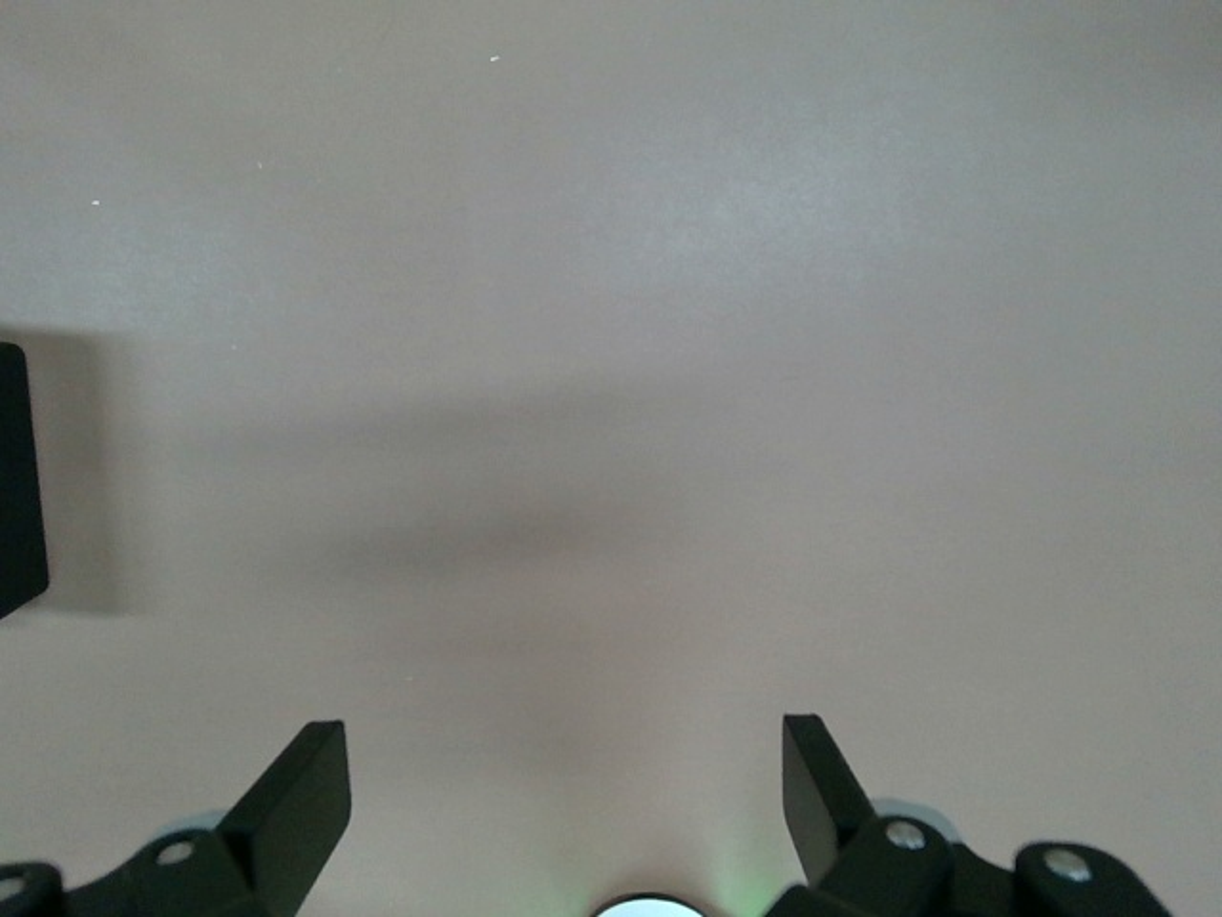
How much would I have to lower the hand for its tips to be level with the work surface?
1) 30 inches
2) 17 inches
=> 2
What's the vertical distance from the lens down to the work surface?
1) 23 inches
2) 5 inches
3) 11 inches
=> 1
